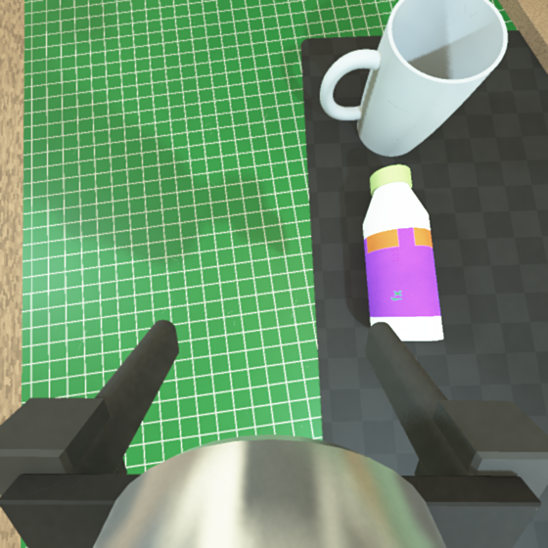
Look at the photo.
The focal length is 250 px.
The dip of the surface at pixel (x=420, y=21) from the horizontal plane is 89°.
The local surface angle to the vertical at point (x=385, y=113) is 3°.
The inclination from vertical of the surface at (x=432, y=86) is 0°.
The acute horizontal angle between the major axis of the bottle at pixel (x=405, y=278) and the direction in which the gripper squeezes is 88°.
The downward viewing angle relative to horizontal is 81°.
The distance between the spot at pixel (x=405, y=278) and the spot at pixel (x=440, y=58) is 18.1 cm.
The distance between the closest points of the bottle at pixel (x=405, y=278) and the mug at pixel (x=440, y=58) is 2.8 cm.
